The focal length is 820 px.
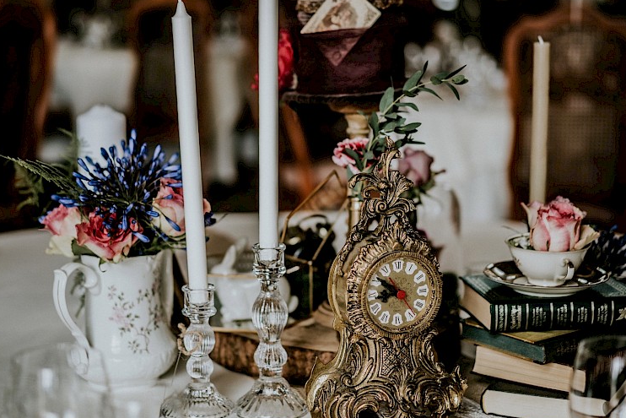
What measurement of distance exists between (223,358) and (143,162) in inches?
9.6

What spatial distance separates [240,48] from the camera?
13.9 feet

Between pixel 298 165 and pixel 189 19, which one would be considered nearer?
pixel 189 19

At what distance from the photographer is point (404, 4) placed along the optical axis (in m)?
1.07

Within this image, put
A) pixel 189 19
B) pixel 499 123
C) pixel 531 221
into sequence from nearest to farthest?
pixel 189 19 < pixel 531 221 < pixel 499 123

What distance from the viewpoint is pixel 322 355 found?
2.83 feet

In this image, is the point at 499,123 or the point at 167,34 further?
the point at 167,34

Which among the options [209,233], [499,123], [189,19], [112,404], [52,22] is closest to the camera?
[112,404]

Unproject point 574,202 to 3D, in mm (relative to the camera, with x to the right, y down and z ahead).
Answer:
(774, -20, 2445)

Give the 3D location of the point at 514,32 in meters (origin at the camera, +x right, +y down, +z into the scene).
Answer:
(0.61, -0.53, 2.49)

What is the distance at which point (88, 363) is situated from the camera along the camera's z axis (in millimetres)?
772

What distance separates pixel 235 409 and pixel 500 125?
2.18m

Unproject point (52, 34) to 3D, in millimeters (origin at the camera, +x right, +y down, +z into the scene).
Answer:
(-701, -471, 2198)

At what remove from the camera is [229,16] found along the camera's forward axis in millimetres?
4999

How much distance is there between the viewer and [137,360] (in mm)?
854

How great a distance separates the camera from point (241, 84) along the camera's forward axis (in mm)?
4086

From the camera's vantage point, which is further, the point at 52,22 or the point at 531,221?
the point at 52,22

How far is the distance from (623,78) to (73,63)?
3071 millimetres

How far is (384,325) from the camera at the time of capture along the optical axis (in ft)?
2.51

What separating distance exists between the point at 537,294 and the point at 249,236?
496 mm

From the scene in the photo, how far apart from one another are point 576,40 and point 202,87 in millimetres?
1888

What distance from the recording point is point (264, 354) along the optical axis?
807mm

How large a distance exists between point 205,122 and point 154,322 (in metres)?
3.22
